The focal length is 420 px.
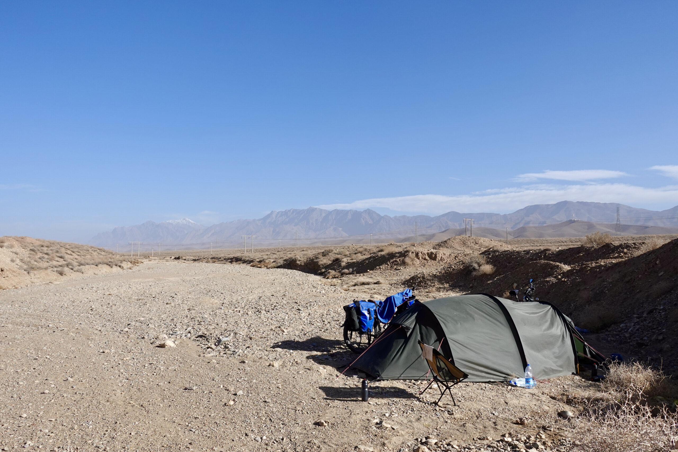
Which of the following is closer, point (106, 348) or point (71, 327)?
point (106, 348)

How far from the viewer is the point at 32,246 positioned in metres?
39.4

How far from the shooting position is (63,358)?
385 inches

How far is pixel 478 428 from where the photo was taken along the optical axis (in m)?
6.58

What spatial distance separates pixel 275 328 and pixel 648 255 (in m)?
14.0

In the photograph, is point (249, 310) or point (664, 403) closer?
point (664, 403)

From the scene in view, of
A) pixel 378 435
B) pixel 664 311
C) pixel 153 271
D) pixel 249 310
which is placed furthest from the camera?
pixel 153 271

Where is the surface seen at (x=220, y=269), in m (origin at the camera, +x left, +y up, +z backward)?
(10.61, -3.90, -37.53)

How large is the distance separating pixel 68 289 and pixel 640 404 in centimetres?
2503

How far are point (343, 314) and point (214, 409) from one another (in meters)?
9.17

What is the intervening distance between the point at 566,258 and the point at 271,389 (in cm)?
1988

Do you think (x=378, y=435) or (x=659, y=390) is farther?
(x=659, y=390)

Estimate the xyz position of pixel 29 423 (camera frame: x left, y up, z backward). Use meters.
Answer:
(4.66, -2.97, -6.32)

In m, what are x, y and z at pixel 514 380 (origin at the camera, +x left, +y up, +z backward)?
(-3.59, -3.17, -8.62)

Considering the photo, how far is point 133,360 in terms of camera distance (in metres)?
9.73

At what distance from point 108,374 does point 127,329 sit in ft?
15.8

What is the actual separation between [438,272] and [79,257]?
35221 millimetres

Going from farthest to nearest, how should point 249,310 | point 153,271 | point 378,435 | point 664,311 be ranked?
1. point 153,271
2. point 249,310
3. point 664,311
4. point 378,435

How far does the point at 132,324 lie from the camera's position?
1383 cm

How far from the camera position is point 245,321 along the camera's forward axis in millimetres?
14320

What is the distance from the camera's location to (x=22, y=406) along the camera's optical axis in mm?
6965

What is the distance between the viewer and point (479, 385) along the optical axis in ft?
27.9

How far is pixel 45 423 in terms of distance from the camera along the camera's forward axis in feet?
20.8
